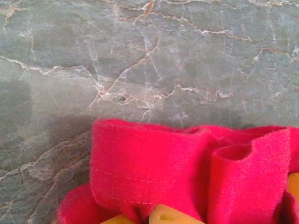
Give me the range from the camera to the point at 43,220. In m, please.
around 0.110 meters

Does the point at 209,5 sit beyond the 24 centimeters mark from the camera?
no

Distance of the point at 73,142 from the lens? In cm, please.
around 11.6 centimeters

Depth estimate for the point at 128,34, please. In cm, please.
around 13.1 centimeters

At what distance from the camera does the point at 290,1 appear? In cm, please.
around 20.7 centimeters

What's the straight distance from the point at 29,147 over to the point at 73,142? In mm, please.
around 19 millimeters

